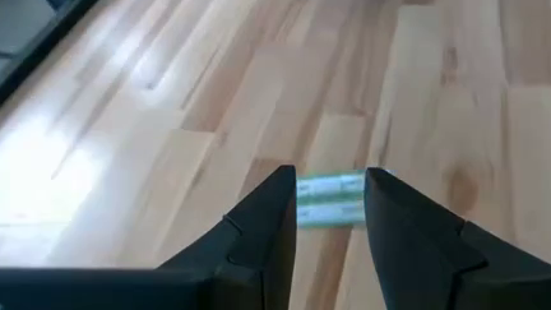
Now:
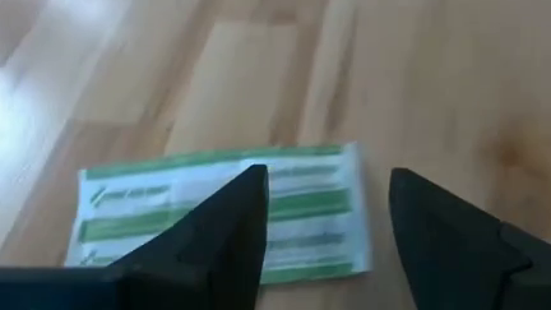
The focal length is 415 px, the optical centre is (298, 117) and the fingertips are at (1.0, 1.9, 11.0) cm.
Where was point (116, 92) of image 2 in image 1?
[277, 145]
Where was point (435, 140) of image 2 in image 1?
[424, 172]
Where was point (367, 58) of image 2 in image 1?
[397, 134]
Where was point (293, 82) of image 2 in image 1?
[363, 144]
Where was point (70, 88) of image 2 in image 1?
[253, 143]
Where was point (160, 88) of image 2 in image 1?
[299, 143]
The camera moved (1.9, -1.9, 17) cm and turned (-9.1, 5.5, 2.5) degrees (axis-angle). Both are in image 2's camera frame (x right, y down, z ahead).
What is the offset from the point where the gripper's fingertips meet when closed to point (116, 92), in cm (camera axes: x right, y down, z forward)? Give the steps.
Same point in image 1: (277, 145)
Lens distortion: small
Without the rotation = (277, 145) rotated by (9.1, -5.5, -2.5) degrees = (236, 81)
Disparity in x = 236 − 116 = 120 px
Pixels from centre = 236 − 298 = -62 px
Depth = (focal length × move right − pixels from centre × move ahead) ÷ disparity = (415 × 1.9 − (-62) × 17) ÷ 120 = (788.5 − (-1054)) ÷ 120 = 1842.5 ÷ 120 = 15.4 cm
Right of the camera = (x − centre x) × depth ÷ focal length = (116 − 298) × 15.4 ÷ 415 = -6.8 cm
Down from the camera = (y − centre y) × depth ÷ focal length = (92 − 117) × 15.4 ÷ 415 = -0.9 cm
Offset = (right, down, depth) − fingertips = (-6.8, -0.9, 15.4) − (1.0, 1.9, 11.0) = (-7.8, -2.8, 4.4) cm
Is that point where the fingertips would close? no
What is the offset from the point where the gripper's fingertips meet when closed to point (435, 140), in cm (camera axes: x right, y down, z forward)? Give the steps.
Same point in image 1: (424, 172)
Lens distortion: small
Without the rotation = (424, 172) rotated by (9.1, -5.5, -2.5) degrees = (382, 101)
Disparity in x = 382 − 435 = -53 px
Pixels from centre = 382 − 298 = 84 px
Depth = (focal length × move right − pixels from centre × move ahead) ÷ disparity = (415 × 1.9 − 84 × 17) ÷ (-53) = (788.5 − 1428) ÷ (-53) = -639.5 ÷ (-53) = 12.1 cm
Right of the camera = (x − centre x) × depth ÷ focal length = (435 − 298) × 12.1 ÷ 415 = 4.0 cm
Down from the camera = (y − centre y) × depth ÷ focal length = (140 − 117) × 12.1 ÷ 415 = 0.7 cm
Offset = (right, down, depth) − fingertips = (4.0, 0.7, 12.1) − (1.0, 1.9, 11.0) = (3.0, -1.2, 1.1) cm
Is that point where the fingertips would close? no
